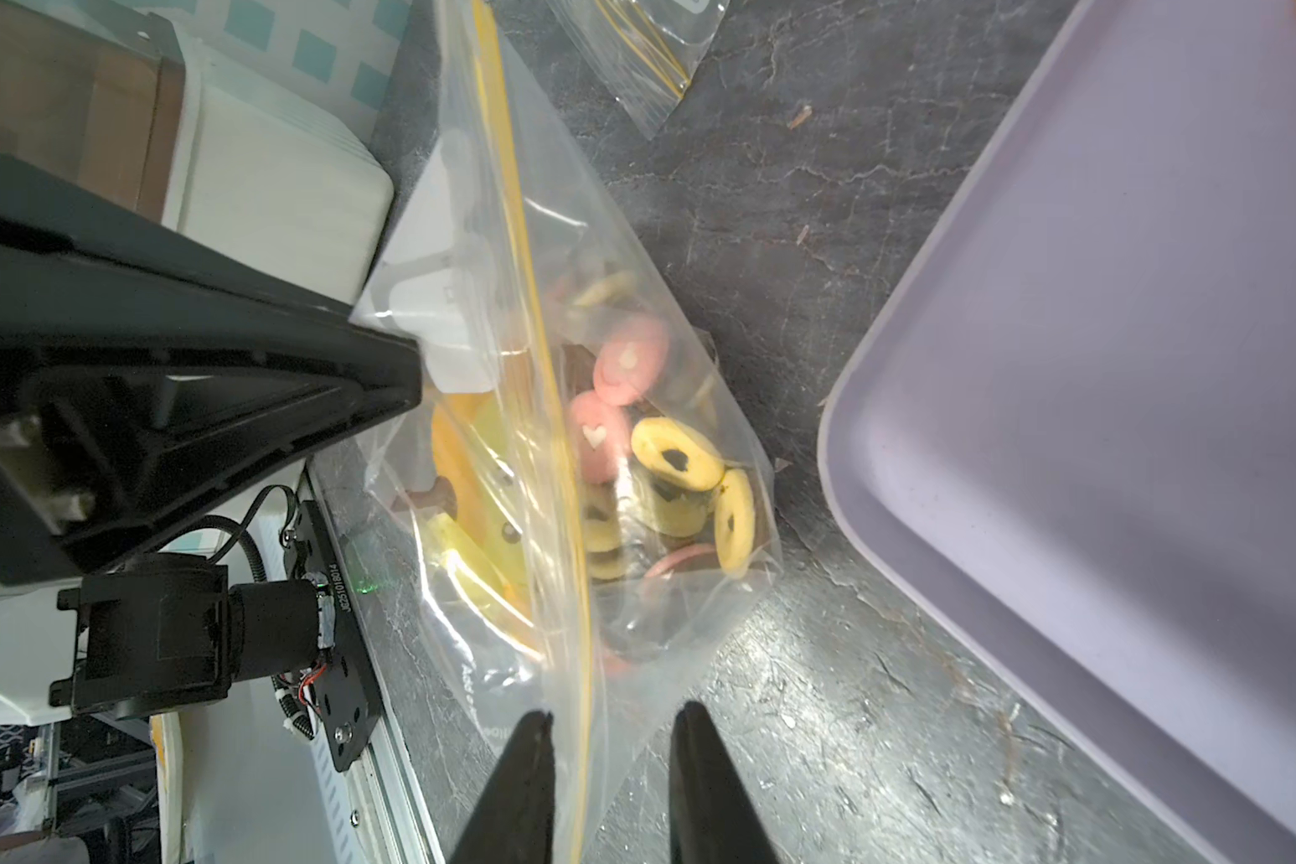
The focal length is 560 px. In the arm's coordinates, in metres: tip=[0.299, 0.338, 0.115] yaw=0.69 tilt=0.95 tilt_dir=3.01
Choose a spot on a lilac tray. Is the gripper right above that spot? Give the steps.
Lilac tray: at (1123, 427)
Where the gripper would land: (847, 665)
Gap right in the picture ≈ 0.069 m
Gap up in the picture ≈ 0.058 m
Picture right, in the arm's axes = (cos(yaw), sin(yaw)) = (cos(0.69), sin(0.69)) = (0.771, 0.637)
Picture up, in the arm's axes = (-sin(yaw), cos(yaw)) = (-0.637, 0.771)
Move = gap right · picture right + gap up · picture up = 0.069 · (0.771, 0.637) + 0.058 · (-0.637, 0.771) = (0.016, 0.089) m
Target = tip + move = (0.299, 0.338) + (0.016, 0.089) = (0.315, 0.427) m
Length of the move = √(0.016² + 0.089²) = 0.090 m
Lined up (within 0.02 m)? 0.090 ≥ 0.02, so no
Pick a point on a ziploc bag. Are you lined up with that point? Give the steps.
Ziploc bag: at (637, 2)
Where the gripper would land: (847, 665)
Gap right in the picture ≈ -0.058 m
Gap up in the picture ≈ 0.237 m
Picture right, in the arm's axes = (cos(yaw), sin(yaw)) = (cos(0.69), sin(0.69)) = (0.771, 0.637)
Picture up, in the arm's axes = (-sin(yaw), cos(yaw)) = (-0.637, 0.771)
Move = gap right · picture right + gap up · picture up = -0.058 · (0.771, 0.637) + 0.237 · (-0.637, 0.771) = (-0.196, 0.146) m
Target = tip + move = (0.299, 0.338) + (-0.196, 0.146) = (0.103, 0.484) m
Length of the move = √((-0.196)² + 0.146²) = 0.244 m
Lined up (within 0.02 m)? 0.244 ≥ 0.02, so no
